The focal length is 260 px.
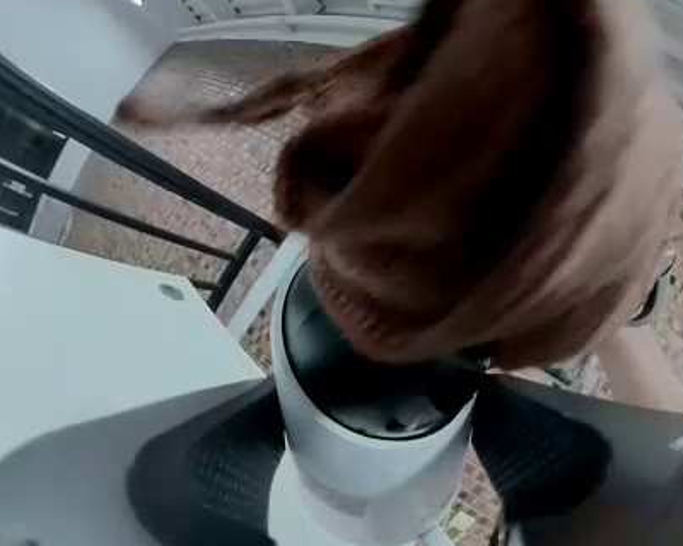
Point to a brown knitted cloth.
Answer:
(506, 186)

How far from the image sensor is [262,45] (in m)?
2.06

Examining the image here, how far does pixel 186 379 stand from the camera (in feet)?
1.31

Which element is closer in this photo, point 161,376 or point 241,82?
point 161,376

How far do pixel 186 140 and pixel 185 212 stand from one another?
832 millimetres

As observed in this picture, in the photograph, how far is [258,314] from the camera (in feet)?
4.55

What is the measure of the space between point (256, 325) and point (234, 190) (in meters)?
0.91

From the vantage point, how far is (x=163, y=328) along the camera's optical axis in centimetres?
46.9

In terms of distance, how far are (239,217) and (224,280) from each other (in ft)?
1.12

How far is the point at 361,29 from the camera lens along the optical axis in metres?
1.48

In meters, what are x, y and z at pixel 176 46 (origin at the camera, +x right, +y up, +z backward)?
(-3.103, 3.884, -3.275)

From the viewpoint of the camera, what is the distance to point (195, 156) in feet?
6.39

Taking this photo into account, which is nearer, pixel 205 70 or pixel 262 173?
pixel 262 173

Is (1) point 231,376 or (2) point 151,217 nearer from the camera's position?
(1) point 231,376

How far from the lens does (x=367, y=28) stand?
1401mm

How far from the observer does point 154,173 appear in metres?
0.73

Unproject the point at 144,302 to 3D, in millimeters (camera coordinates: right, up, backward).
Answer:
(-419, -68, -493)

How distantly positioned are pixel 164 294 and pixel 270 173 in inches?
47.18
